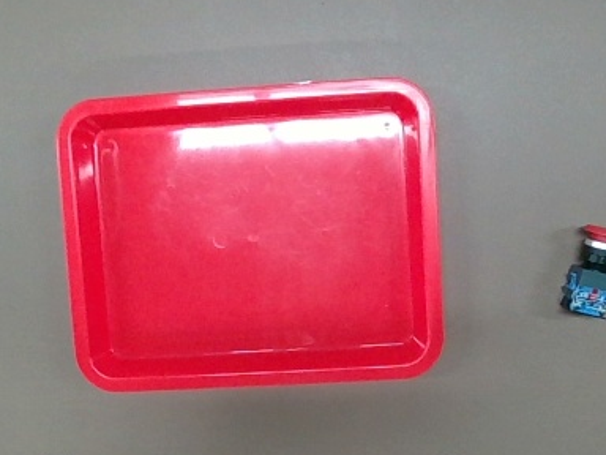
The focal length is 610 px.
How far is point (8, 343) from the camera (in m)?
0.59
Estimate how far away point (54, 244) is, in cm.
57.7
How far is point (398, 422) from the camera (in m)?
0.58
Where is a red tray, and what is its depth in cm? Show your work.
Location: (253, 242)
Edges: (66, 248), (438, 225)
Size in pixels = sqrt((438 - 66)**2 + (248 - 225)**2) = 373 px
Physical size ~ 32.9 cm
Distance from the camera = focal length * physical size / size in pixels = 610 * 32.9 / 373 = 53.8 cm
